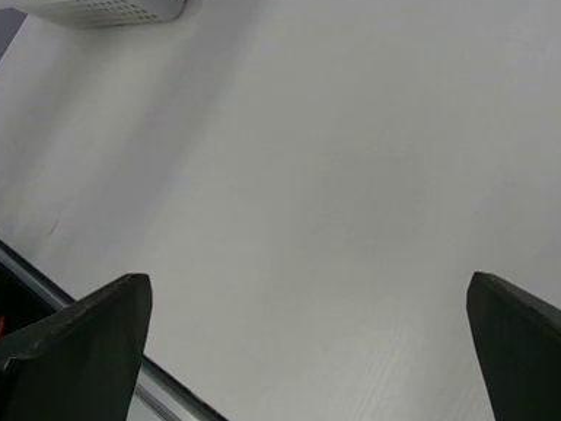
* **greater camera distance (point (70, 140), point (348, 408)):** point (70, 140)
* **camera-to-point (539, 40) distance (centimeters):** 40
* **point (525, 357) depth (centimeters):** 11
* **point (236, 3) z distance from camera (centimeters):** 57
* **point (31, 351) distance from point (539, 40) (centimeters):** 40
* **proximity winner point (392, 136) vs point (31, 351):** point (31, 351)
